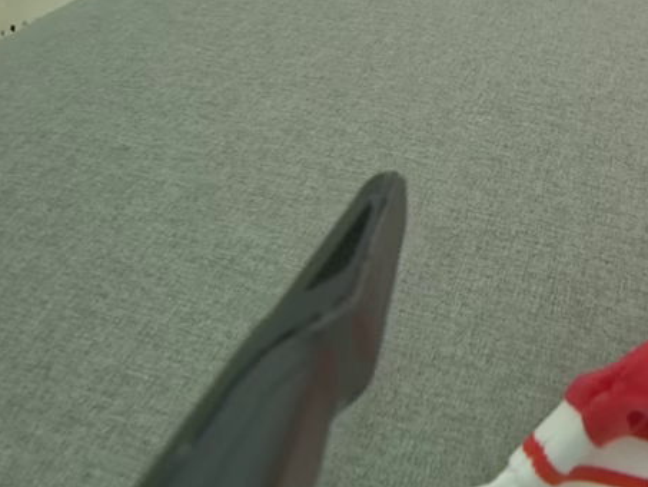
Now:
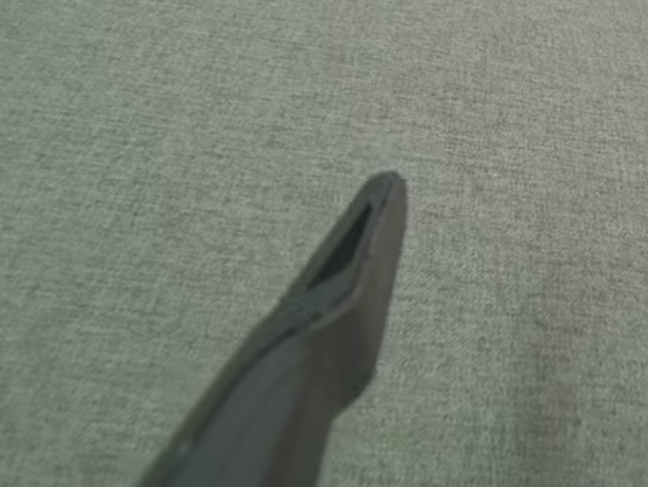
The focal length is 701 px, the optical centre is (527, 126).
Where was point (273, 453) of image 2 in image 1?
on the gripper
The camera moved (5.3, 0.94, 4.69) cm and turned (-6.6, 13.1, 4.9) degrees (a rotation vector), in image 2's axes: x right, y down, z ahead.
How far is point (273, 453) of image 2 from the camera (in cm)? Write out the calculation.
In image 1: it moves with the camera, so can't triangulate
Depth ~ 6.6 cm
